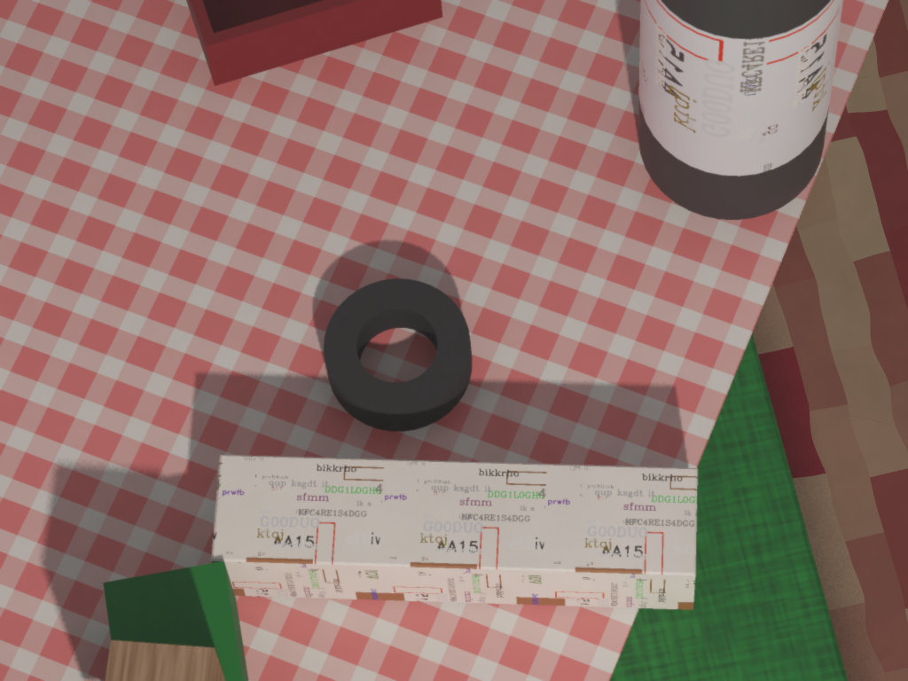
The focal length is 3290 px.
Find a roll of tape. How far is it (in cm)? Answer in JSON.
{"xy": [392, 313], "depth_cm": 130.8}
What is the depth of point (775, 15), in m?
1.184
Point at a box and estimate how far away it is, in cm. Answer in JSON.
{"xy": [457, 531], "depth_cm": 124.2}
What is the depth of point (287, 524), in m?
1.247
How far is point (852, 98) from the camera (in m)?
2.332
